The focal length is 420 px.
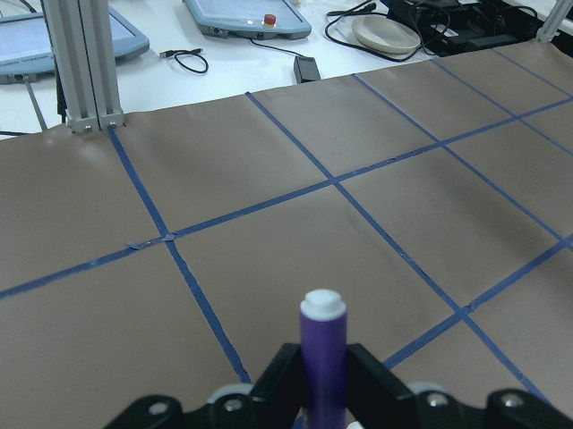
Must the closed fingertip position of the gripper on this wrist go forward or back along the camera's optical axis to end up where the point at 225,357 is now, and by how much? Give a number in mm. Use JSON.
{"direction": "forward", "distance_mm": 223}

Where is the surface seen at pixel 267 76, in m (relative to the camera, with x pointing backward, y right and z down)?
(-0.884, -0.046, -0.298)

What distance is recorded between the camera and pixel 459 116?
0.777 meters

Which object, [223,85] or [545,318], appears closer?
[545,318]

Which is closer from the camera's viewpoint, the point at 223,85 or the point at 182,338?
the point at 182,338

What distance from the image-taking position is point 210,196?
1.711 feet

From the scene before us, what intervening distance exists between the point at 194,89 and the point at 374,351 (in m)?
0.603

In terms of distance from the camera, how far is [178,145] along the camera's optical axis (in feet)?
1.893

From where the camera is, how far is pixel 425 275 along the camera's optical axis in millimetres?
494

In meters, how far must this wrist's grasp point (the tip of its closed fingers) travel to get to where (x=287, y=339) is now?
0.254

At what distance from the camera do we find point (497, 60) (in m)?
1.006

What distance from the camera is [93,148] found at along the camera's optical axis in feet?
1.777

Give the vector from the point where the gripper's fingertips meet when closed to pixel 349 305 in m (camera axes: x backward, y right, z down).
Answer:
(-0.286, 0.053, 0.038)

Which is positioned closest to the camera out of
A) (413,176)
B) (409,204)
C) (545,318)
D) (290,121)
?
(545,318)

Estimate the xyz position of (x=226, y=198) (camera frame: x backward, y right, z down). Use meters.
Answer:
(-0.523, -0.079, -0.022)

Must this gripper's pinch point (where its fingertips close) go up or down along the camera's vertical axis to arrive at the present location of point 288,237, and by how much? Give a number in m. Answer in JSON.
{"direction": "up", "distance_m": 0.032}

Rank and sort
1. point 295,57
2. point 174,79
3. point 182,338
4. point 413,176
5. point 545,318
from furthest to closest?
point 295,57 → point 174,79 → point 413,176 → point 545,318 → point 182,338

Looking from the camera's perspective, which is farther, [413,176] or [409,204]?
[413,176]

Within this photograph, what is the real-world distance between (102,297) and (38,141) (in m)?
0.260

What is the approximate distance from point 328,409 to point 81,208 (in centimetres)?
41.8

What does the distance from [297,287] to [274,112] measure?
33.6 centimetres

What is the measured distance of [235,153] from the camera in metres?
0.587

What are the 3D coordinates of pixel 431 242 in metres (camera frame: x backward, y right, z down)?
(-0.535, 0.184, 0.034)

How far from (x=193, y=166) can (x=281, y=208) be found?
132 millimetres

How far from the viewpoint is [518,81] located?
93.8 centimetres

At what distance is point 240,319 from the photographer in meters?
0.412

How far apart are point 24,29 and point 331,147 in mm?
606
